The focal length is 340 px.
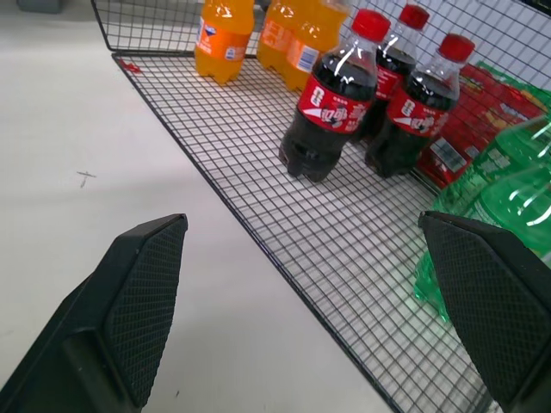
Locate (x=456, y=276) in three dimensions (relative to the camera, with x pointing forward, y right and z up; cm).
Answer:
(8.4, 4.6, -1.7)

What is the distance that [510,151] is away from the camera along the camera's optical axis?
1.014ft

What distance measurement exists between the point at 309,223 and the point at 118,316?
0.26 m

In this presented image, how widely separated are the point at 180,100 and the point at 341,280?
25.8 cm

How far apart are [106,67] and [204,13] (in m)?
0.12

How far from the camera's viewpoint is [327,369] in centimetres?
21.9

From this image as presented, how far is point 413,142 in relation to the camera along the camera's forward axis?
37.5cm

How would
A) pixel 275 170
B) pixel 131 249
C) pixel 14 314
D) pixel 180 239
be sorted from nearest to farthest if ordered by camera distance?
pixel 131 249 < pixel 180 239 < pixel 14 314 < pixel 275 170

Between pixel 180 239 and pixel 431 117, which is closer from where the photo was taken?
pixel 180 239

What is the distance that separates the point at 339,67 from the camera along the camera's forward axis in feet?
0.94

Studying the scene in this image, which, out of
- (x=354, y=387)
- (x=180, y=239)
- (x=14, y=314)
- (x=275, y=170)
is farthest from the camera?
(x=275, y=170)

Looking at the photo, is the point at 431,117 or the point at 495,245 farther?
the point at 431,117

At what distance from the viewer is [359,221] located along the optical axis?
1.123ft

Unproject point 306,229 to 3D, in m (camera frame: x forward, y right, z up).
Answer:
(0.306, 0.030, -0.020)

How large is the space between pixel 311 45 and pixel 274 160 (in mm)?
188

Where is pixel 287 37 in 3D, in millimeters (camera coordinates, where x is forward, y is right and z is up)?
(468, 20, 234)

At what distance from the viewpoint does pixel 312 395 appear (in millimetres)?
204

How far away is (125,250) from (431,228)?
80 mm

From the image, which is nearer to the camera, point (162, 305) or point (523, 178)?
point (162, 305)

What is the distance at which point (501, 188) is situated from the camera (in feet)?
0.74

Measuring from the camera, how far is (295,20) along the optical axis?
0.45 meters

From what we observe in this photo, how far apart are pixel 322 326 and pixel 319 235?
8.9 centimetres

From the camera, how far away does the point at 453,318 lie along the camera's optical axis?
8.6cm
